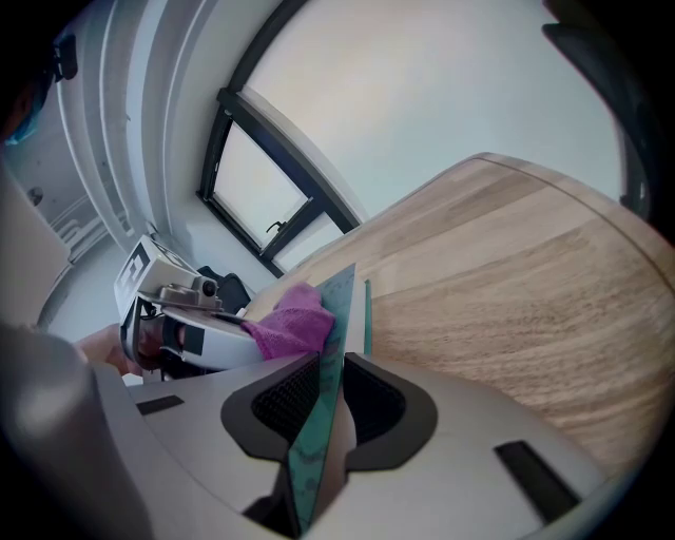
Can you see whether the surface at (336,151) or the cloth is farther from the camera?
surface at (336,151)
